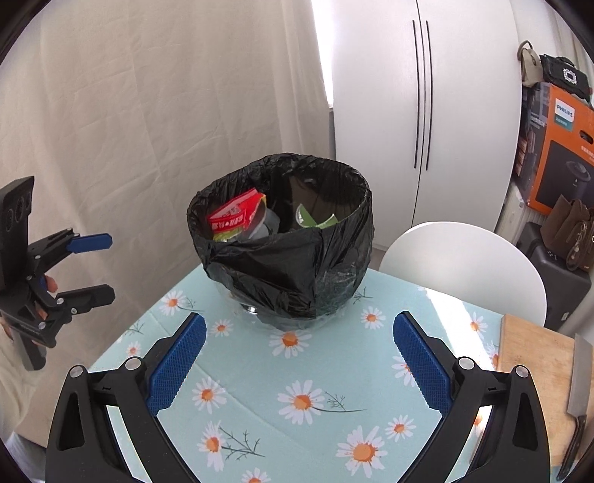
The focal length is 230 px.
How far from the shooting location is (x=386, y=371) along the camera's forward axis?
10.27 inches

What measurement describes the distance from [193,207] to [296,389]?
279 millimetres

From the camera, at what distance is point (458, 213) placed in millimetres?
1033

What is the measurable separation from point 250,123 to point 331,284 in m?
0.698

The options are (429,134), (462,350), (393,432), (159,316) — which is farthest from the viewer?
(429,134)

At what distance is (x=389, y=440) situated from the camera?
0.603 feet

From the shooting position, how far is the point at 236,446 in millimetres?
197

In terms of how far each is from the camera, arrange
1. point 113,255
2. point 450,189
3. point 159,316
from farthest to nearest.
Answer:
point 450,189, point 113,255, point 159,316

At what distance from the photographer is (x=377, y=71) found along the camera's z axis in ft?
2.848

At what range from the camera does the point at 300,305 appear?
0.241 meters

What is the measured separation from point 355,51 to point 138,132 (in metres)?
1.044

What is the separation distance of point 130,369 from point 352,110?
4.287 feet

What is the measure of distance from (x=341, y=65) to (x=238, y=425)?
1.383 metres

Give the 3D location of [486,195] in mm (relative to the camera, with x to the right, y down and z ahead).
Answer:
(956, -241, 880)

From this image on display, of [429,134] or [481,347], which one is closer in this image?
[481,347]

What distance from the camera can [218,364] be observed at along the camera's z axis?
0.968 feet

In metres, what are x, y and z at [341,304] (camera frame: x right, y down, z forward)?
(0.054, 0.076, 0.274)

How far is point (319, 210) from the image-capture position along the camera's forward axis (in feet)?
1.341

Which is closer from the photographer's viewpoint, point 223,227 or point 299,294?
point 299,294

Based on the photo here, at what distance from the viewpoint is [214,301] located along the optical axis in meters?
0.395

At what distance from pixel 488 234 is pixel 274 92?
2.727 feet

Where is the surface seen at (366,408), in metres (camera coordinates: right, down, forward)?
(0.087, 0.205, 0.226)

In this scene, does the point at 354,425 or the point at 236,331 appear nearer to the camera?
the point at 354,425
